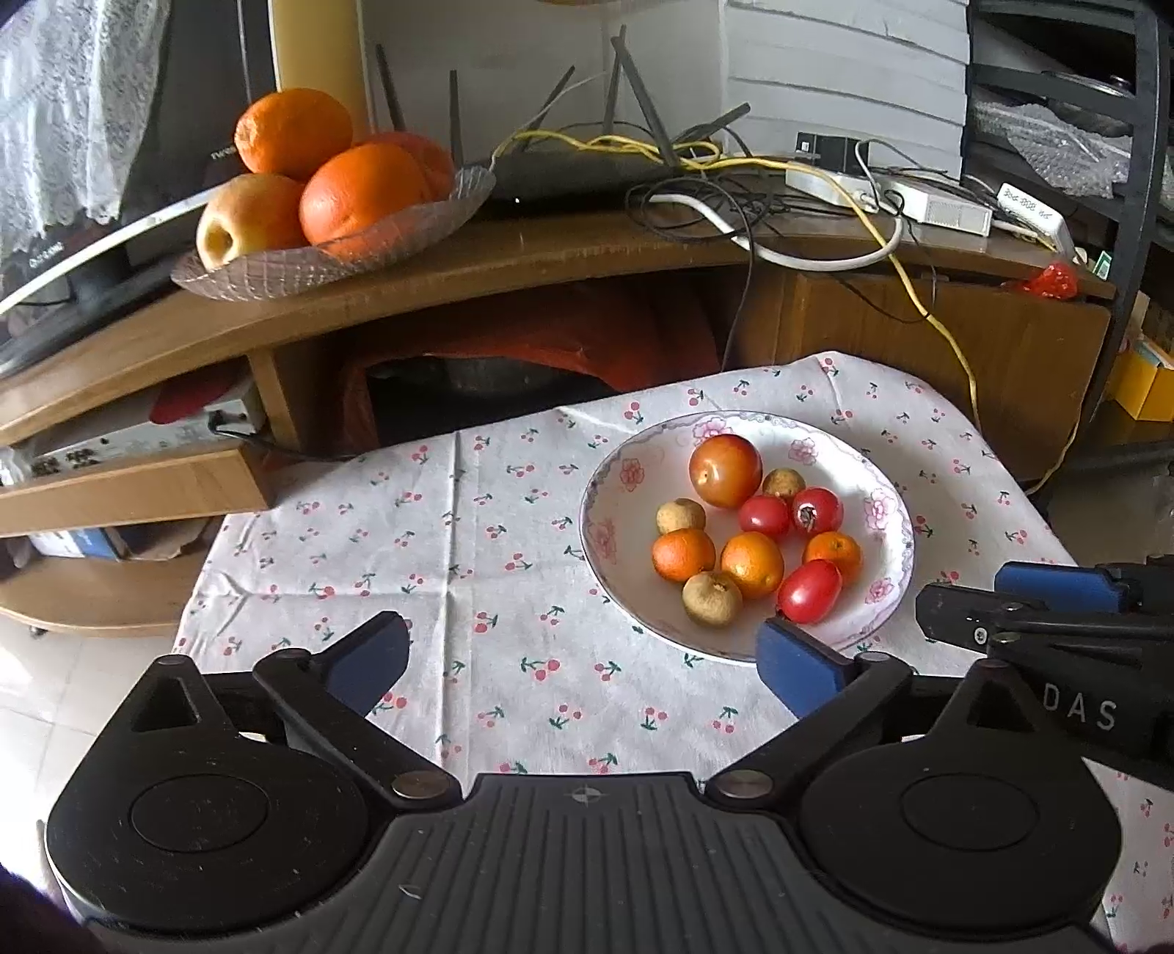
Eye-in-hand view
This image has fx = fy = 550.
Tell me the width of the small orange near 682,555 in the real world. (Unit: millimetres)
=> Probably around 32 millimetres.
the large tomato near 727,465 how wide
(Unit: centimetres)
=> That'd be about 4 centimetres.
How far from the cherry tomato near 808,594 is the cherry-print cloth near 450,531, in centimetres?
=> Around 21 centimetres, point to point.
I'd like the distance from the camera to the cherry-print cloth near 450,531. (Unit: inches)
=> I'd estimate 13 inches.
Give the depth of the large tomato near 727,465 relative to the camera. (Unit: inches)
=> Looks like 12 inches.
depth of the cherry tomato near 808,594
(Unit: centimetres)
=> It's about 24 centimetres away.
